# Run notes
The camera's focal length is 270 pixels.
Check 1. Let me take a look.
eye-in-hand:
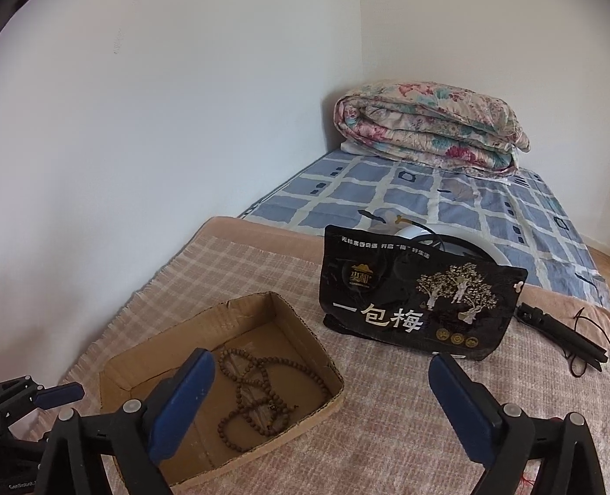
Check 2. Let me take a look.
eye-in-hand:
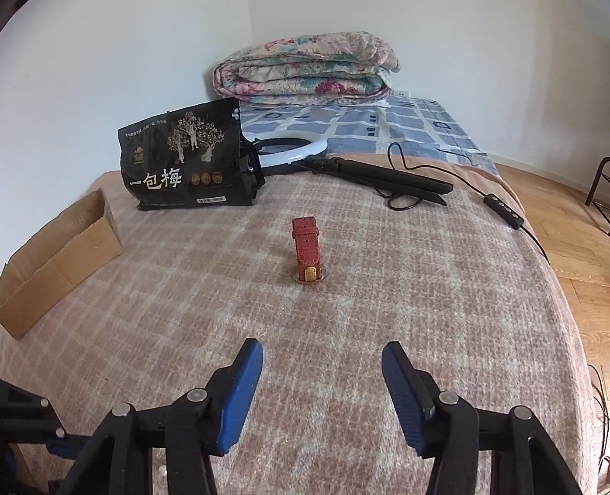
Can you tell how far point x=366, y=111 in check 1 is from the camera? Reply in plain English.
89.0 cm or so.

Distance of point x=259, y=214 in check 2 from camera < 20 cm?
No.

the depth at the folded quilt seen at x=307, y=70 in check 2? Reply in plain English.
Depth: 90.0 cm.

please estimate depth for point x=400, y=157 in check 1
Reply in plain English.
94.2 cm.

